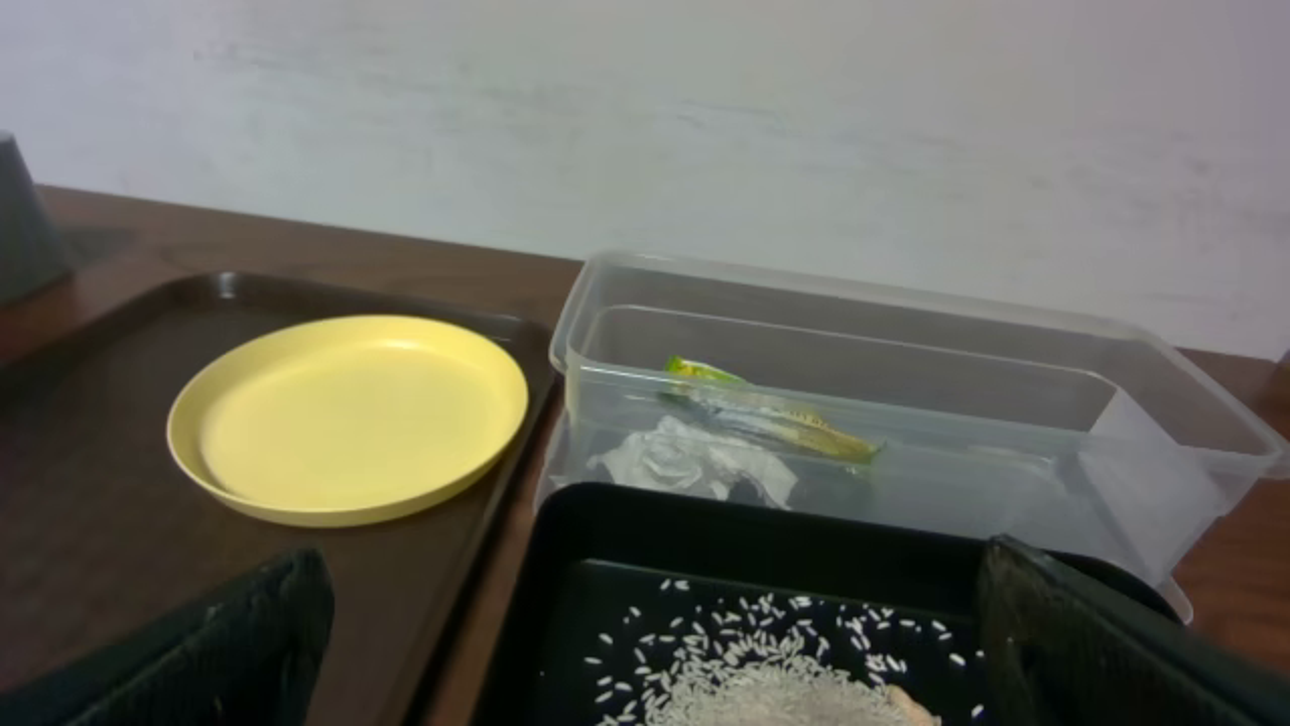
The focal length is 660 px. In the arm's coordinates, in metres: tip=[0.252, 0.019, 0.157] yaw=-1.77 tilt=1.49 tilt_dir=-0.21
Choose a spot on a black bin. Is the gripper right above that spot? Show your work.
Black bin: at (605, 533)
Spot straight below the gripper: below the image
Offset right in the image ≈ -0.004 m
Offset up in the image ≈ 0.161 m
Image right, in the arm's axes = (cos(yaw), sin(yaw)) = (cos(-1.77), sin(-1.77)) = (-0.198, -0.980)
Image up, in the arm's axes = (-sin(yaw), cos(yaw)) = (0.980, -0.198)
Move = offset right × image right + offset up × image up = -0.004 × (-0.198, -0.980) + 0.161 × (0.980, -0.198) = (0.159, -0.028) m
New position = tip + move = (0.252, 0.019) + (0.159, -0.028) = (0.411, -0.009) m
Length of the move = √(0.159² + (-0.028)²) = 0.161 m
Lined up (within 0.02 m)? 0.161 ≥ 0.02, so no
